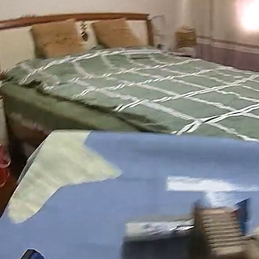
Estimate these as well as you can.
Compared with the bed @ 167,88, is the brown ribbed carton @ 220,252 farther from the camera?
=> No.
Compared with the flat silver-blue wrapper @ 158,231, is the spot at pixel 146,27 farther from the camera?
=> Yes.
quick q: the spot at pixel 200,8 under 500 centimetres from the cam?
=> Yes.
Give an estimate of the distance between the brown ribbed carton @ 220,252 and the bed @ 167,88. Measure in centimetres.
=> 149.5 centimetres.
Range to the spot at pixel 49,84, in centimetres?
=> 171.3 centimetres.
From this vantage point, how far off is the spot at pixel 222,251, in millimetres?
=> 154 millimetres.
